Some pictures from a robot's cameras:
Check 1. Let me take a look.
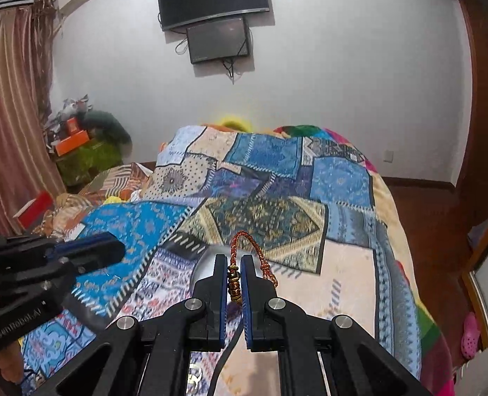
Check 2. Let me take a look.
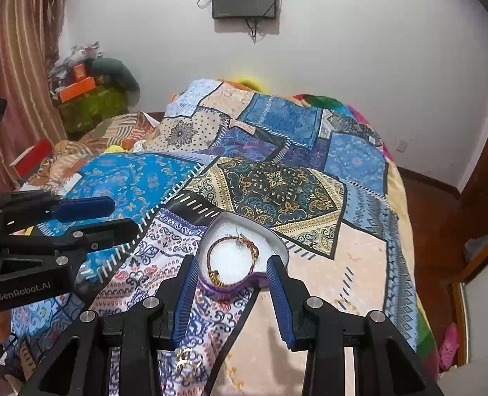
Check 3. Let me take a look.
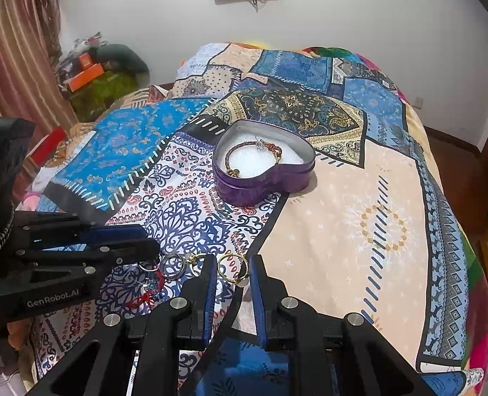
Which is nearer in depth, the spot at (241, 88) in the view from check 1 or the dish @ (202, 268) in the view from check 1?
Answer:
dish @ (202, 268) in the view from check 1
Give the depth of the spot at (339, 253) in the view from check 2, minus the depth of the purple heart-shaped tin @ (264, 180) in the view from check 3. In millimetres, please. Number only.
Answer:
85
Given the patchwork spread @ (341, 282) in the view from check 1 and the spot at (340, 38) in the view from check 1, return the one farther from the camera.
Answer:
spot at (340, 38) in the view from check 1
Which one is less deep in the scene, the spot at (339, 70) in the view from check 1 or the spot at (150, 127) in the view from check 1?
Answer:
spot at (339, 70) in the view from check 1
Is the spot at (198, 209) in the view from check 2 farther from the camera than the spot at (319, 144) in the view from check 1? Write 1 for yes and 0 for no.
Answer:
0
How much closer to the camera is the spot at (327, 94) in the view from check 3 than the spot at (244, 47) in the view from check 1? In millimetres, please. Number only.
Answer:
587
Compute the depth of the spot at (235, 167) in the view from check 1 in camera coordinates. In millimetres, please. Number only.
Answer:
676
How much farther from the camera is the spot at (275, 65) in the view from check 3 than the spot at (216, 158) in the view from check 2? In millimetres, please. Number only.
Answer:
255
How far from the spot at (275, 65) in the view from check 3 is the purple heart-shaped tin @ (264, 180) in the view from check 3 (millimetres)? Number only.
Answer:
632
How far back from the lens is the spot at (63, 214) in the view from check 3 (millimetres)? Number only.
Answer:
144
